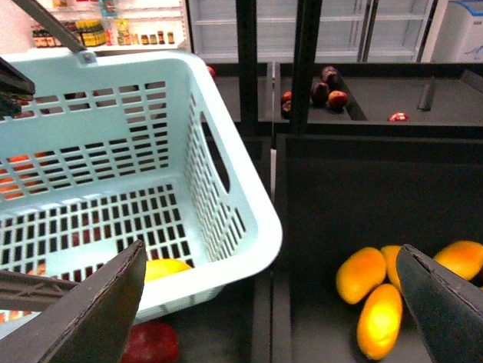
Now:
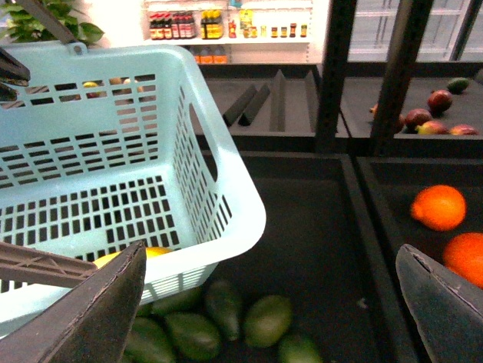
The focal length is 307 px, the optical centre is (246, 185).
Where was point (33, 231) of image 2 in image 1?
[43, 242]
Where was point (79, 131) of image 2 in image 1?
[88, 140]
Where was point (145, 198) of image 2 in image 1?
[155, 207]
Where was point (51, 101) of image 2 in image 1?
[61, 110]
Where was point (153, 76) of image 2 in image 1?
[163, 83]
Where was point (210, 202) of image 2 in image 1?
[222, 214]
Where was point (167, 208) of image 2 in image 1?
[177, 218]
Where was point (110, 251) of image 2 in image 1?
hidden
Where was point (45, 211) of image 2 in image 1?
[56, 220]
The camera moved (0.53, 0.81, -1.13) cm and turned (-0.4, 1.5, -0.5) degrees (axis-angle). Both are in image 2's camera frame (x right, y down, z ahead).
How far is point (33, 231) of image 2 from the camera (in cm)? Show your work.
In image 1: (43, 242)
Lens distortion: small
Without the rotation = (43, 242) rotated by (0.4, -1.5, 0.5) degrees = (31, 239)
Parallax in y = 239 - 231 = 8 px, too small to triangulate
Estimated depth ~ 41.1 cm
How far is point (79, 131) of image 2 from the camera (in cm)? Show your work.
In image 1: (88, 140)
Lens distortion: small
Without the rotation = (88, 140) rotated by (0.4, -1.5, 0.5) degrees = (78, 136)
Parallax in y = 136 - 131 = 5 px, too small to triangulate
Estimated depth ~ 40.0 cm
